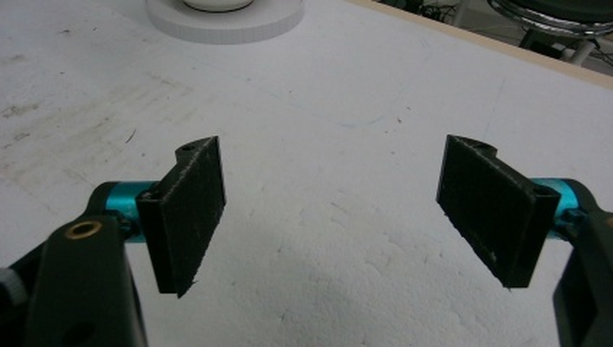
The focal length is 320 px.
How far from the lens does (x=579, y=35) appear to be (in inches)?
30.02

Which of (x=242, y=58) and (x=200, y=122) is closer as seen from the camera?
(x=200, y=122)

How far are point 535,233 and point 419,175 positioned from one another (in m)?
0.13

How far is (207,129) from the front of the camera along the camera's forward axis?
21.9 cm

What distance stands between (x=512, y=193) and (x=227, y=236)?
13.3cm

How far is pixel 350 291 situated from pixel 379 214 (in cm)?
4.9

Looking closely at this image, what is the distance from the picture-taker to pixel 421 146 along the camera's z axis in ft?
0.72

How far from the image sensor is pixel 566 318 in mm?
66

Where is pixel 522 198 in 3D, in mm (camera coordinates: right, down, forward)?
(51, 6, 74)

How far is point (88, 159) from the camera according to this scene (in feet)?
0.64

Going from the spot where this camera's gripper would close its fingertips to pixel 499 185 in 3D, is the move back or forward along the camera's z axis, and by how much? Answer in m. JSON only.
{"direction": "back", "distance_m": 0.031}

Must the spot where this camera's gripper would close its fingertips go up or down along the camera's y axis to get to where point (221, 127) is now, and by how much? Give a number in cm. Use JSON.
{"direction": "up", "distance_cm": 3.8}

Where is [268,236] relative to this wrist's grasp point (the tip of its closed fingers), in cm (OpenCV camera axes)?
(-2.9, 2.8, 5.7)

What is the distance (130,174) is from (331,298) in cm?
13.9

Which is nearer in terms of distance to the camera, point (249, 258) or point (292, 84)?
point (249, 258)

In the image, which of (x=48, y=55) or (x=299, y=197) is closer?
(x=299, y=197)

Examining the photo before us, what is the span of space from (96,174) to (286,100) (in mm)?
138

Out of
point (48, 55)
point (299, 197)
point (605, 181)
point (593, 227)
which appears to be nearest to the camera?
point (593, 227)

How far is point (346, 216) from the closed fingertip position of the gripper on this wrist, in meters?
0.07

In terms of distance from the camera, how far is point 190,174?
8.7cm

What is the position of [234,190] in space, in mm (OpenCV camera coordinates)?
(-42, 10, 188)

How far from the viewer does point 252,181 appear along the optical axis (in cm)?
19.3

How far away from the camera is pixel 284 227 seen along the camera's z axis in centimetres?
17.3

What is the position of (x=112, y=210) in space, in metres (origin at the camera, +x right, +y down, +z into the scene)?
(-0.049, 0.009, 0.079)

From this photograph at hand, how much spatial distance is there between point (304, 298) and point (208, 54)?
0.757 feet

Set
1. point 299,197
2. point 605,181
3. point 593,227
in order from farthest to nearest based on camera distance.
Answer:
1. point 605,181
2. point 299,197
3. point 593,227

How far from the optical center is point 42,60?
26.2 cm
